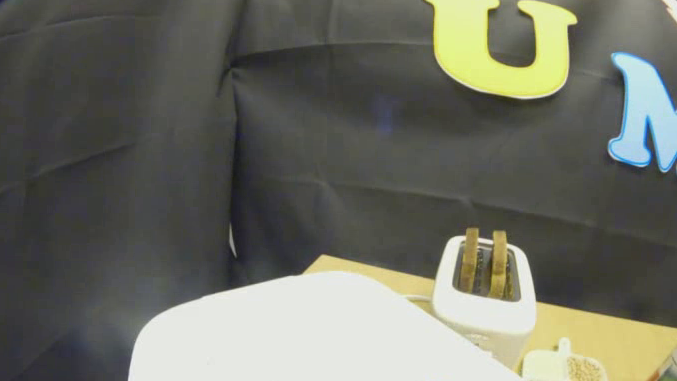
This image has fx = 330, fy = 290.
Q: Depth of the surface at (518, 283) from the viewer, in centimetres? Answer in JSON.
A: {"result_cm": 37.8}
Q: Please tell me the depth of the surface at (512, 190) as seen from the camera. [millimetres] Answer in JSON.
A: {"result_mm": 654}
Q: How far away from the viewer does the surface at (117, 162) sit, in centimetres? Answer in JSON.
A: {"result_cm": 58.1}
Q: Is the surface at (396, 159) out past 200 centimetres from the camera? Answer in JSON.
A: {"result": false}
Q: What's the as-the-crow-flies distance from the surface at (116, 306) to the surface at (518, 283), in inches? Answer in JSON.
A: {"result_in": 32.4}
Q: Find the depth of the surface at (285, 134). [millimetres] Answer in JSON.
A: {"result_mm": 831}
